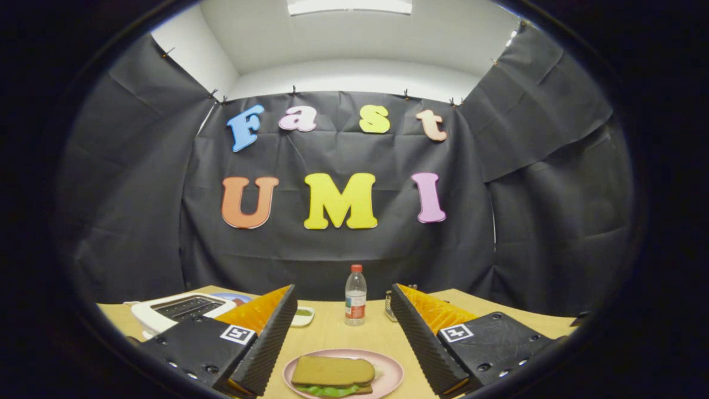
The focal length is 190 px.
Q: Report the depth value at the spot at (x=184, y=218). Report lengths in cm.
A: 71.5 cm.
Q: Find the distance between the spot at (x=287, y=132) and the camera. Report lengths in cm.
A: 101.3 cm.
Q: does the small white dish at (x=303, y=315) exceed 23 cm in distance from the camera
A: Yes.
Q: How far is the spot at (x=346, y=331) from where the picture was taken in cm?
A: 43.0 cm.
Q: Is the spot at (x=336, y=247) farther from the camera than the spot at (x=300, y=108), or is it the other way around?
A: The spot at (x=300, y=108).
